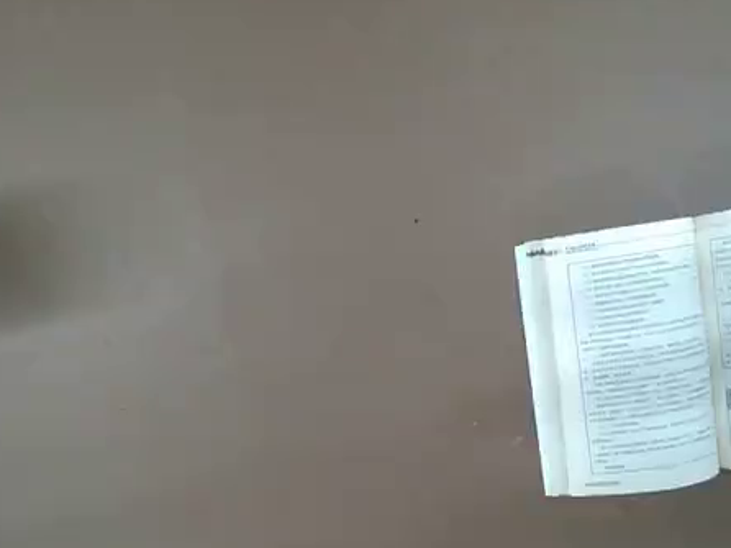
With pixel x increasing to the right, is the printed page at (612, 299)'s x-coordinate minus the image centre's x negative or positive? Positive.
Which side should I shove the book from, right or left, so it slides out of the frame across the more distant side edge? Right.
